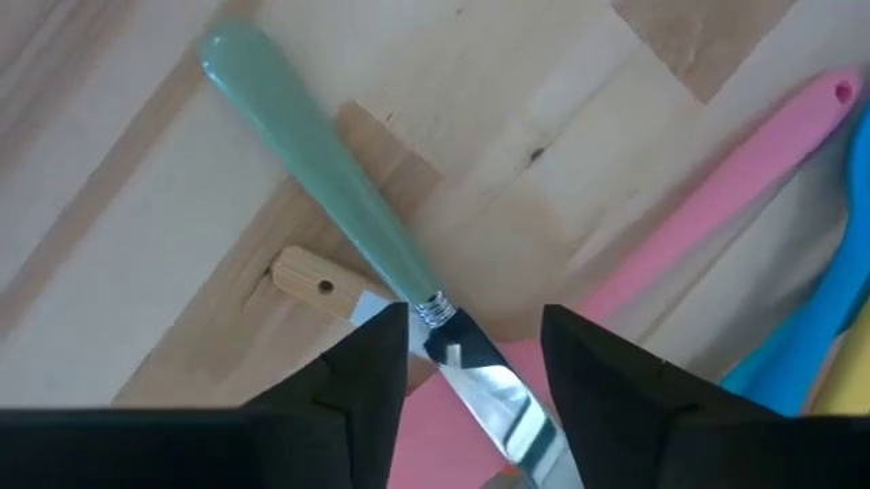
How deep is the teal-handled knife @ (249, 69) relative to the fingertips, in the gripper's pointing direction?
About 3.6 cm.
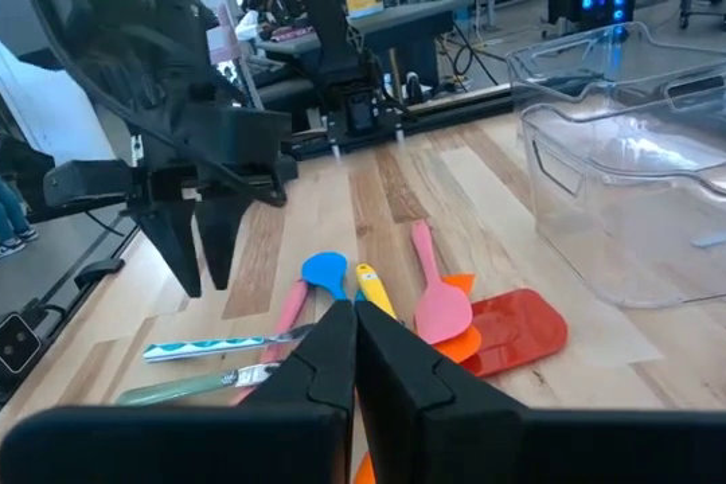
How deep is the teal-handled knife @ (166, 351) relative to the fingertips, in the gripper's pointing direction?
About 21.9 cm.
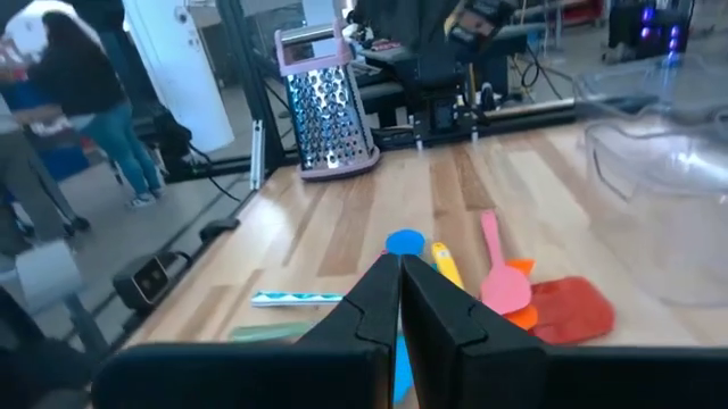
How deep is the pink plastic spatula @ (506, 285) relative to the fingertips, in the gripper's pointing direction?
About 16.7 cm.
